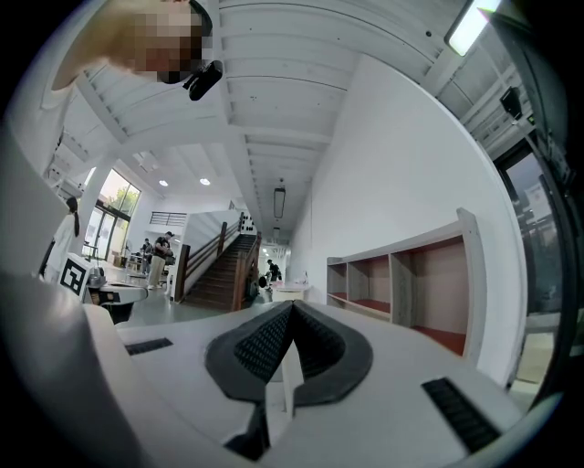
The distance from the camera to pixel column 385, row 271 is 57.6 centimeters.
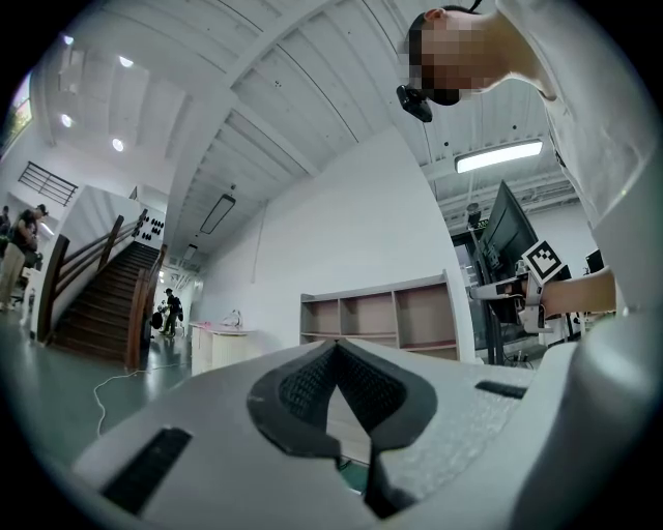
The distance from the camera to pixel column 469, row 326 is 57.0 centimeters.
